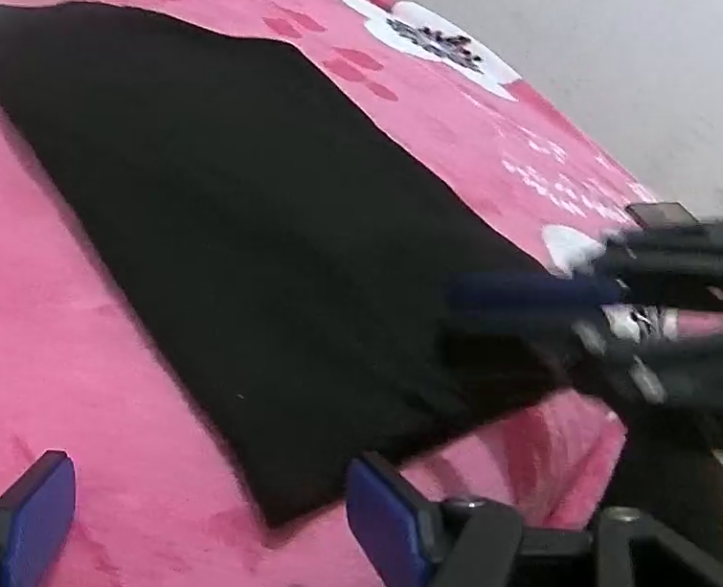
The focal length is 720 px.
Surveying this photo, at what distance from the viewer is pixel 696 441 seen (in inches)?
7.45

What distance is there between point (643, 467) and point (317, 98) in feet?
0.904

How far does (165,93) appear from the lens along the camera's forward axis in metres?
0.344

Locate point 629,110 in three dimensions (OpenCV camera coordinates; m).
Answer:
(0.578, -0.376, 1.416)

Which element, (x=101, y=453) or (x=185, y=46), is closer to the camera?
(x=101, y=453)

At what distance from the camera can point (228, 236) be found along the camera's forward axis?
0.268m

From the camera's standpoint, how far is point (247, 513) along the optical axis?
0.599 ft

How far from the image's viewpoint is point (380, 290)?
0.948 ft

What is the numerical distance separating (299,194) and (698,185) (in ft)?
4.209

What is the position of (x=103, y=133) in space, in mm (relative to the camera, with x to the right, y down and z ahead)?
(-108, -69, 288)

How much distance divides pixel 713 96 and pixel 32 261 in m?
1.423

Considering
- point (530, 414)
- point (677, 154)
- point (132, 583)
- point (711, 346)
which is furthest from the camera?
point (677, 154)

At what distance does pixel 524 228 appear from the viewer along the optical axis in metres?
0.447

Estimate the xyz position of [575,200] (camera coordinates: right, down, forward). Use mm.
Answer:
(176, -74, 566)

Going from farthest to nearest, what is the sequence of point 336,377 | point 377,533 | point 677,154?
point 677,154 → point 336,377 → point 377,533

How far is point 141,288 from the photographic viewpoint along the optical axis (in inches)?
8.78

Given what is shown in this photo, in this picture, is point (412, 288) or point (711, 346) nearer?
point (711, 346)

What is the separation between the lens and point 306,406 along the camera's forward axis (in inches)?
8.61

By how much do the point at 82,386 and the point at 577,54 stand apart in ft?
4.887

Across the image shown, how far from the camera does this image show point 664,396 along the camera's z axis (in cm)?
19.1

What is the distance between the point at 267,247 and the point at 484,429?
10.8 cm

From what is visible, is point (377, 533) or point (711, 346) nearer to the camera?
point (377, 533)

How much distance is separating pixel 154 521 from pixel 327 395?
2.97 inches
